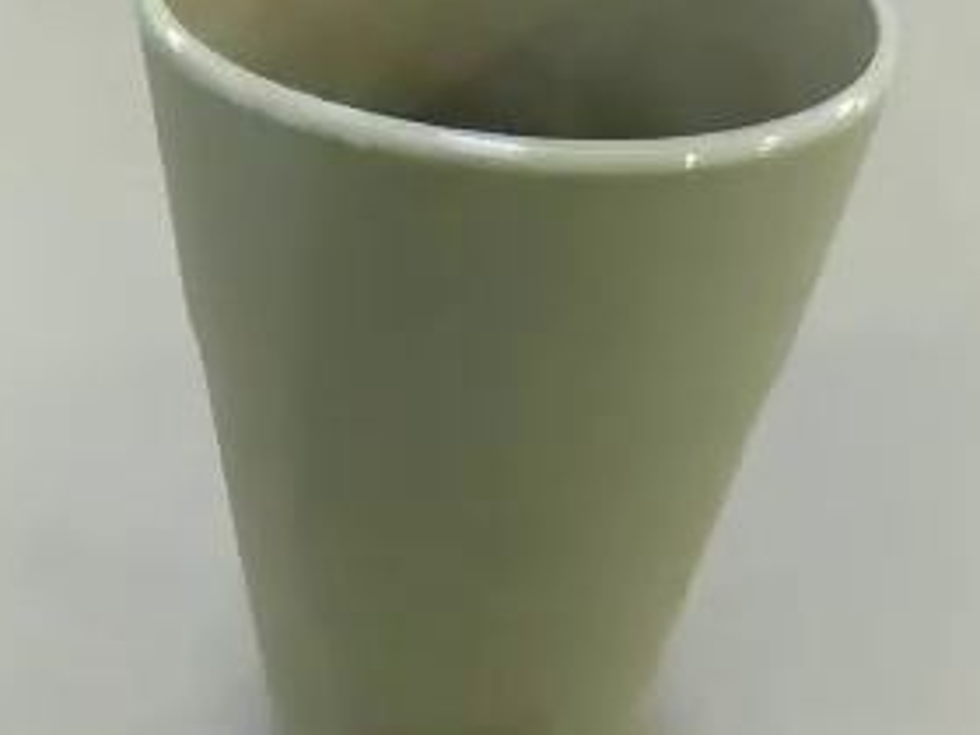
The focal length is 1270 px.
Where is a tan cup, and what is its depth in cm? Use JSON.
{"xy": [386, 176], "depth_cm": 11.1}
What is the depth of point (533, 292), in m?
0.119
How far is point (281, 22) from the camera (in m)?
0.164
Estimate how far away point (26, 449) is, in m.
0.294
